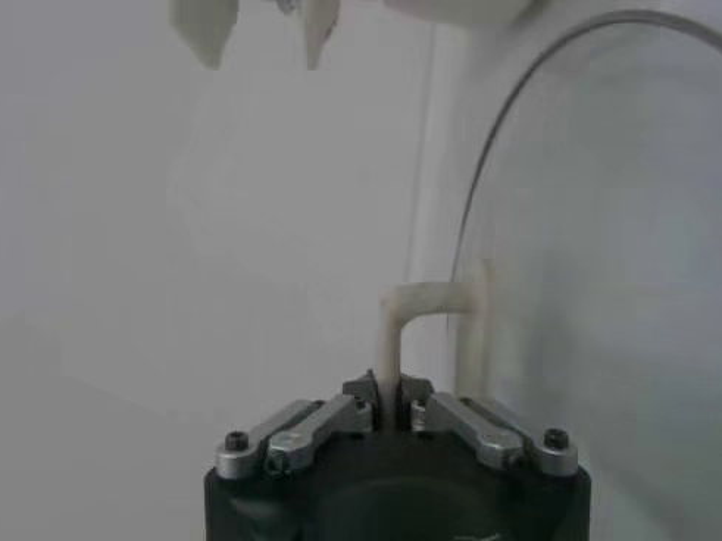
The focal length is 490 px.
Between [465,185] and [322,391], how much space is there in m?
0.298

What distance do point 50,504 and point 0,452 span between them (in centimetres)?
8.1

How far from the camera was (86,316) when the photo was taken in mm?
529

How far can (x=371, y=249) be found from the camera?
1.850ft

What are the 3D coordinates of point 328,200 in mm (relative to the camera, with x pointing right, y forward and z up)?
(-37, 555, 80)

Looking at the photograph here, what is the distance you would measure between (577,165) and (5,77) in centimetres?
57.6

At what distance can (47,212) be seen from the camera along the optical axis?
518mm

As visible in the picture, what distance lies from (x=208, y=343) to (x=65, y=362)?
156 mm

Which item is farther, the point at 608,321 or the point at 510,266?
the point at 510,266

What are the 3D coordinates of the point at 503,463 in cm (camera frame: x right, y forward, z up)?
(4.4, 15.0, -6.0)

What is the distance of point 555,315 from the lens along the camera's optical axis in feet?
0.802

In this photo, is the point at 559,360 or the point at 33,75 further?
the point at 33,75

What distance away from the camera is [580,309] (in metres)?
0.223

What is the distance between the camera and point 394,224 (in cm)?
56.7

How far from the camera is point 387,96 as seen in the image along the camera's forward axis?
555mm

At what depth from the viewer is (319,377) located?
22.27 inches

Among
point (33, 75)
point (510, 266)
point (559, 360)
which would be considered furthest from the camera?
point (33, 75)

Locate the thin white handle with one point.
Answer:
(425, 303)
